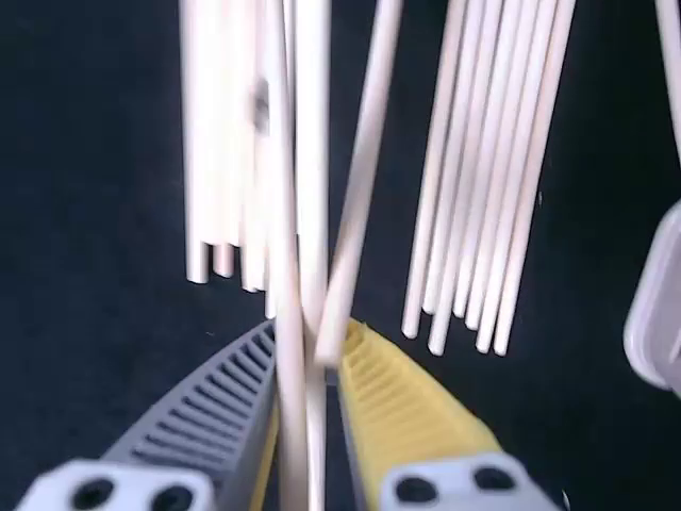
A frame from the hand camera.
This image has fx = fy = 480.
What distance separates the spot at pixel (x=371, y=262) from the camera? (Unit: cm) Roughly 19.9 cm
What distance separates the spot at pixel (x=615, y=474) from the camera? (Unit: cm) Roughly 19.6 cm
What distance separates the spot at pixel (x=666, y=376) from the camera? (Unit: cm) Roughly 16.4 cm
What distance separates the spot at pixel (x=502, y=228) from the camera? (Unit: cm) Roughly 18.8 cm
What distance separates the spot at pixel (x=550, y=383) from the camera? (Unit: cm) Roughly 19.6 cm
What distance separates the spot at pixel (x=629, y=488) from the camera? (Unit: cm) Roughly 19.6 cm
